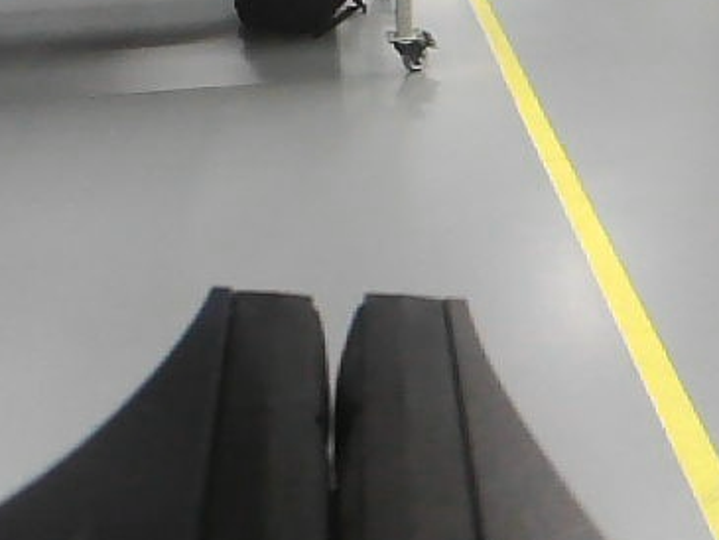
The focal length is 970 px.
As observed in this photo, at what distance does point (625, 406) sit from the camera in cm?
142.1

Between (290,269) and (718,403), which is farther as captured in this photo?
(290,269)

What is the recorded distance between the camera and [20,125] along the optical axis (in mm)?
2195

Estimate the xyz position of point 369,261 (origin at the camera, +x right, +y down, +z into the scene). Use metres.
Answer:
(0.017, -0.016, 1.718)

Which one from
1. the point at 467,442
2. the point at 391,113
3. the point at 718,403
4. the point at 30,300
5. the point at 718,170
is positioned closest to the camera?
the point at 467,442

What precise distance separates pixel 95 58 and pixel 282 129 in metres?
0.69

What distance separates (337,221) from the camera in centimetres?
182.4

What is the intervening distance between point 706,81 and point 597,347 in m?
1.04

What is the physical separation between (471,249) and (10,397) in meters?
0.80

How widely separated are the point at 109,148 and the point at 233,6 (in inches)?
35.39

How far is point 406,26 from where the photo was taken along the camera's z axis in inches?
90.57

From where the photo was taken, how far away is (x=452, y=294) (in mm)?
1632

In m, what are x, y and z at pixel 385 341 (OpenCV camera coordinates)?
(0.003, 0.008, 0.108)

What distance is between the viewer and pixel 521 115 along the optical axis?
216.7 centimetres

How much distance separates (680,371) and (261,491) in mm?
1480

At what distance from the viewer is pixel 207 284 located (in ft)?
5.49

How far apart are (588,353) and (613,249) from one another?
0.961ft

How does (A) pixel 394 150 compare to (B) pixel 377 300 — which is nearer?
(B) pixel 377 300

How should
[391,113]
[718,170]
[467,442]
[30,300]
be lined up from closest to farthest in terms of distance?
[467,442] → [30,300] → [718,170] → [391,113]

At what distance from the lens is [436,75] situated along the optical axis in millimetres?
2349

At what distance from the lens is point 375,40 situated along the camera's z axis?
2541mm

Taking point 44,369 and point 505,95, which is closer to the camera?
point 44,369

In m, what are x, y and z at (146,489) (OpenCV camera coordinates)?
(-0.018, 0.018, 0.084)
